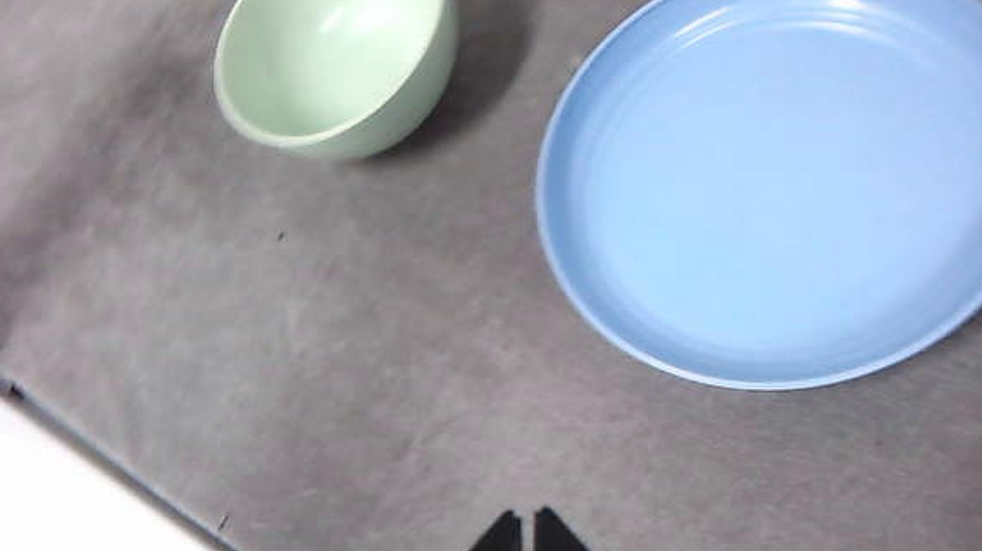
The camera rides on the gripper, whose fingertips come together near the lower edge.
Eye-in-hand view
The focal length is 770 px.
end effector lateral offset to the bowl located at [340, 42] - 10.6 centimeters to the left
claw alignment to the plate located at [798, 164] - 12.0 centimeters to the right; 2.4 centimeters up
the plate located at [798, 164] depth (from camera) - 34.1 centimeters
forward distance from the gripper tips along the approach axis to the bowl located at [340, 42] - 38.1 centimeters
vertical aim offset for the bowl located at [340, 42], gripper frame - 7.4 centimeters up
